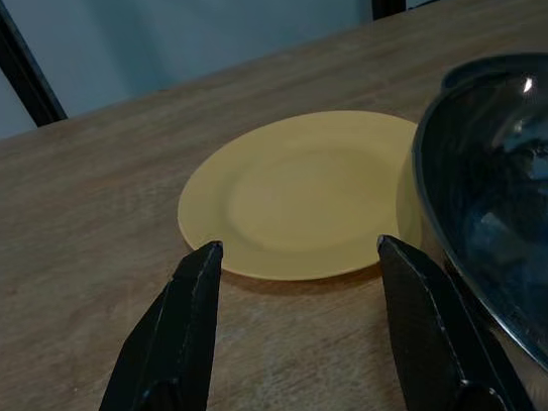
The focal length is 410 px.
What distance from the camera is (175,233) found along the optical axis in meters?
0.303

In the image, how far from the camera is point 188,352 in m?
0.071

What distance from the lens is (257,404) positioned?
7.30 inches

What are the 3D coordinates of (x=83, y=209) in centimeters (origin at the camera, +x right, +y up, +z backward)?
(-16.6, -0.3, -35.6)

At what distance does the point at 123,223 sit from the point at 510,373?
11.97 inches

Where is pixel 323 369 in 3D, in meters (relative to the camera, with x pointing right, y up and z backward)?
(0.023, -0.077, -0.195)

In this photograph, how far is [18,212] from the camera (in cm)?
37.1

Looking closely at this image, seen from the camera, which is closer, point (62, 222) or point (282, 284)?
point (282, 284)

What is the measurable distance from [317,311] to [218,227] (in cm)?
10.3

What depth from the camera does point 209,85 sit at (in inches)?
21.86

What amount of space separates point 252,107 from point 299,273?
28.3 cm

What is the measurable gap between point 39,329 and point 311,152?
0.792 feet

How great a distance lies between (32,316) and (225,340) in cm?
13.3

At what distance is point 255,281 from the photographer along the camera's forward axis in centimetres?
24.8

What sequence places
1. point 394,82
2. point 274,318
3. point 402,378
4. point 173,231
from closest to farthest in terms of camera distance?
point 402,378 < point 274,318 < point 173,231 < point 394,82

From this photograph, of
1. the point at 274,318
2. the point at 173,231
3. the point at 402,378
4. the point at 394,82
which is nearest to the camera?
the point at 402,378

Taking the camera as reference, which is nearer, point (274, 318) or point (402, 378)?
point (402, 378)

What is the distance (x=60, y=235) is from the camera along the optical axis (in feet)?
1.072

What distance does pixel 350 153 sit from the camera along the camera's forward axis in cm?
34.6

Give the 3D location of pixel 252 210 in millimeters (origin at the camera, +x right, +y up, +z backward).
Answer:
(-16, -4, -312)

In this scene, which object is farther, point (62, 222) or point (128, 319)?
point (62, 222)

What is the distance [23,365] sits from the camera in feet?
0.747

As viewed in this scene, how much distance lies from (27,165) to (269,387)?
1.345ft
